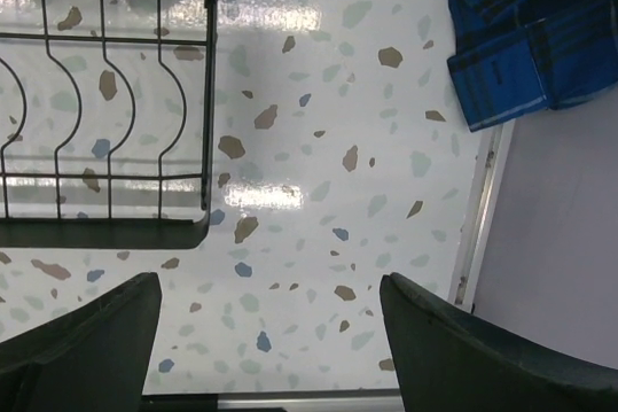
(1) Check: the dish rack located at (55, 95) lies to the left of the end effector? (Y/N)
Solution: Y.
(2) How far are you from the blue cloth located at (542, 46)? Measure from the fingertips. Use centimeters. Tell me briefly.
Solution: roughly 28.2 cm
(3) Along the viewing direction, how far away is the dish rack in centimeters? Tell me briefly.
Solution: Roughly 31.7 cm from the viewpoint.
